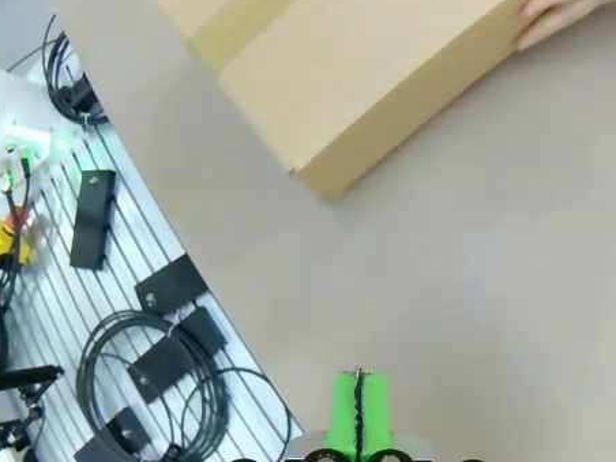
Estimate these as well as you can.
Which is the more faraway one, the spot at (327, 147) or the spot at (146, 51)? spot at (146, 51)
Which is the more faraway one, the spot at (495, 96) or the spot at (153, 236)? spot at (153, 236)
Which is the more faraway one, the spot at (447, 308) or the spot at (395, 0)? spot at (447, 308)
